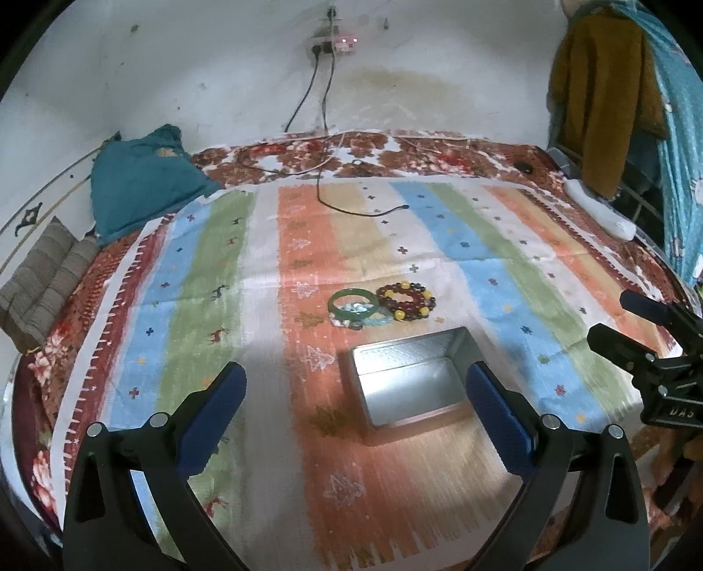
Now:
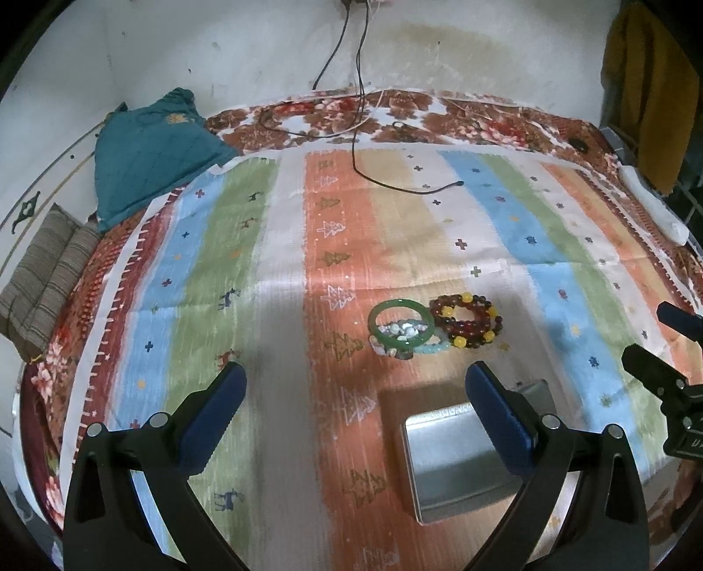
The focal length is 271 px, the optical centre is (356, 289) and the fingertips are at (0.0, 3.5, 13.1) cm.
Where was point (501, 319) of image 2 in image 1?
[434, 299]
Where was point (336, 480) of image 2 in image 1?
[305, 414]
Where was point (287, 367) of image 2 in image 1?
[265, 336]
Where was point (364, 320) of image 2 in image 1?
[325, 304]
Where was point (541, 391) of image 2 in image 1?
[471, 348]
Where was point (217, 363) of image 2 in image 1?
[209, 339]
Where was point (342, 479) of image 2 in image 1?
[309, 414]
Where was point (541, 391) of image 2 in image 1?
[470, 348]
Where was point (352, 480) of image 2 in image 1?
[317, 414]
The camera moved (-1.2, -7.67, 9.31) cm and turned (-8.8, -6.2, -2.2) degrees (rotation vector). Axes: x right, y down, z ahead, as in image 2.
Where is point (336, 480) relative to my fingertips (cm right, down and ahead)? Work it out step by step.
Match in image 1: (305, 414)
Lens distortion: too large to triangulate
Depth ≈ 19.7 cm
Right of the camera ≈ -1.7 cm
Down from the camera ≈ 17.0 cm
From the fingertips = (right, down, depth) - fingertips = (-1.7, 17.0, 19.7) - (0.0, 3.5, 13.1) = (-1.7, 13.5, 6.6) cm
If I closed now, would that point be between the fingertips? no
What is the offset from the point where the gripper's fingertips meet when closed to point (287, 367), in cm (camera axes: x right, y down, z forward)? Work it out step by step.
Match in image 1: (265, 336)
Lens distortion: small
Corrected for the turn = (265, 336) rotated by (8.8, 6.2, 2.2) degrees = (297, 290)
Shift in y = 290 - 367 = -77 px
Pixels from centre = 290 - 289 = 1 px
Depth = (focal length * move down - pixels from centre * move ahead) / shift = (271 * (-7.67) - 1 * 9.31) / (-77) = (-2078.57 - 9.31) / (-77) = -2087.88 / (-77) = 27.1 cm
Right of the camera ≈ -7.3 cm
Down from the camera ≈ 8.3 cm
From the fingertips = (right, down, depth) - fingertips = (-7.3, 8.3, 27.1) - (0.0, 3.5, 13.1) = (-7.3, 4.8, 14.0) cm
If I closed now, would that point be between the fingertips? no
